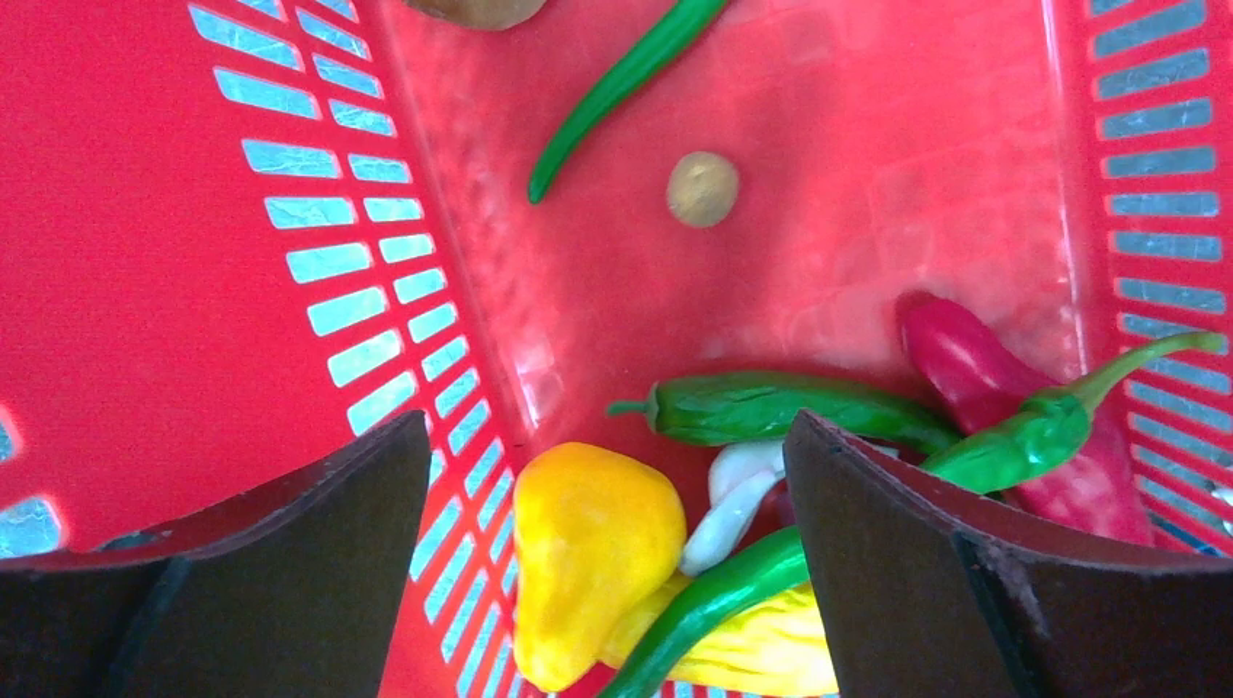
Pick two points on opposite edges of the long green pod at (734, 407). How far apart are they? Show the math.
Real span ≈ 13.3 cm
Endpoints: (613, 403), (939, 416)
Apparent span = √((939 − 613)² + (416 − 403)²) = 326 px
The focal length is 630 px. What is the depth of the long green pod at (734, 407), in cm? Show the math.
Distance = focal length × real span / apparent span = 630 × 13.3 / 326 = 25.7 cm
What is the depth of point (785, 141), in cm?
24.9
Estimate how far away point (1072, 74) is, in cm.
23.5
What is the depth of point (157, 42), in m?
0.140
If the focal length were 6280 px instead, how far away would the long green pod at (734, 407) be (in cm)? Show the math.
Distance = focal length × real span / apparent span = 6280 × 13.3 / 326 = 256.2 cm
